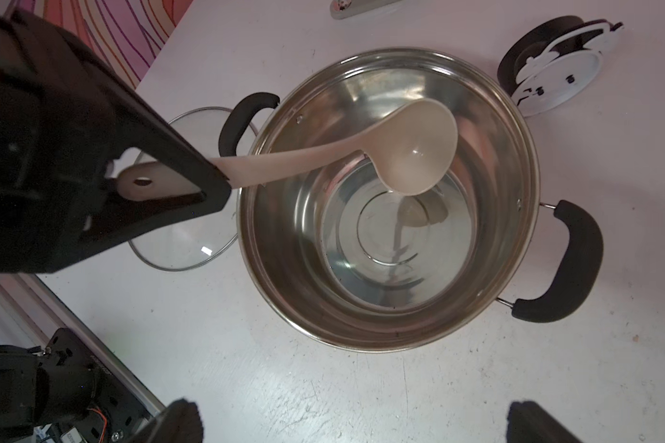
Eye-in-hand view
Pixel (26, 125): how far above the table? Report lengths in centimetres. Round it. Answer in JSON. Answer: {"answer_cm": 32}
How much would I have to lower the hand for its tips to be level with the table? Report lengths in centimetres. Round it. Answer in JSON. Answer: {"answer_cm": 26}
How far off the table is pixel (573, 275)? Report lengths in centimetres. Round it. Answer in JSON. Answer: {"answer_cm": 12}
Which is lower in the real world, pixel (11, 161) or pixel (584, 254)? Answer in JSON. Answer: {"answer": "pixel (584, 254)"}
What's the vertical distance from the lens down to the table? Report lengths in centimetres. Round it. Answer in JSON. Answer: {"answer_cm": 37}
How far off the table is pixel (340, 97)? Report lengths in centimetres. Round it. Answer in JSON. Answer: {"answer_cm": 9}
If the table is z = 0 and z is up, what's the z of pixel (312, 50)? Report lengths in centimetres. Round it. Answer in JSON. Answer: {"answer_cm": 0}
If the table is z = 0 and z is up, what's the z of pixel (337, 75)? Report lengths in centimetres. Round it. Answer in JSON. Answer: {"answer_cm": 10}
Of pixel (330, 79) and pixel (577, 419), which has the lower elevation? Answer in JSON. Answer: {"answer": "pixel (577, 419)"}
